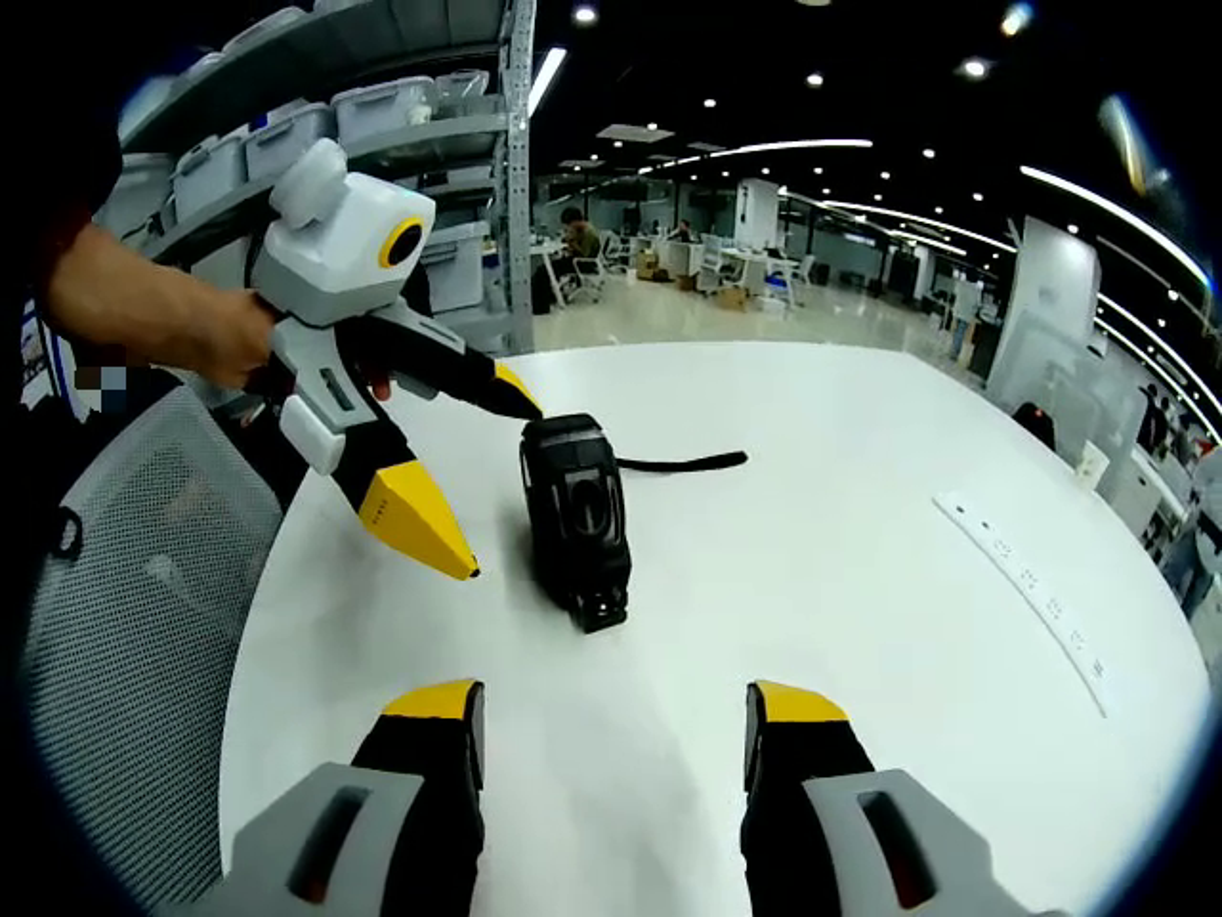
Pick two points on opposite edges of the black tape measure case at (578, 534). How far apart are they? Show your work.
Real span ≈ 11.6 cm
Endpoints: (564, 417), (591, 631)
Apparent span = √((591 − 564)² + (631 − 417)²) = 216 px
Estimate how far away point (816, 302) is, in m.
4.263
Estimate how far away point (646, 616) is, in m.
0.217
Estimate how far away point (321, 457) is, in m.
0.107
